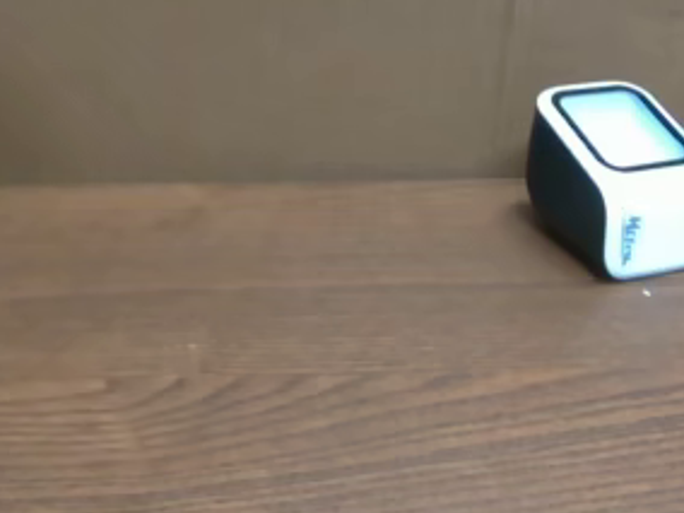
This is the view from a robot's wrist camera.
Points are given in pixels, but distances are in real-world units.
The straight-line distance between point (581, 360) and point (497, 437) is 3.3 in.
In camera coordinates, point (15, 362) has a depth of 15.9 in.
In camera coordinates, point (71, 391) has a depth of 15.1 in.
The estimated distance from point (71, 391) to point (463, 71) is 14.9 in.
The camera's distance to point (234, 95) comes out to 24.0 in.
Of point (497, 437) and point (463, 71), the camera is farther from point (463, 71).
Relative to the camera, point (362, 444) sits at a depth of 13.9 in.
